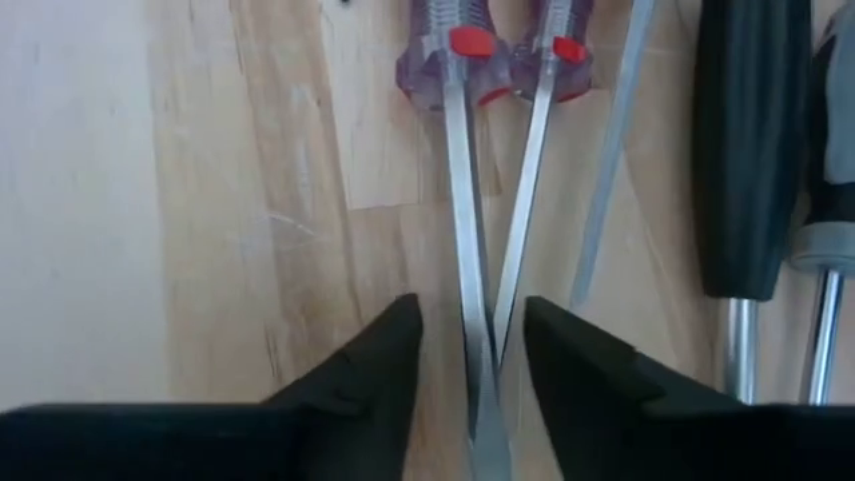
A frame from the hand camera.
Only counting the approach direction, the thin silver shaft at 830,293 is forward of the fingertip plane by 0.6 in.
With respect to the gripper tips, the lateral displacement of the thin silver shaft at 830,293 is 4.1 in to the right.
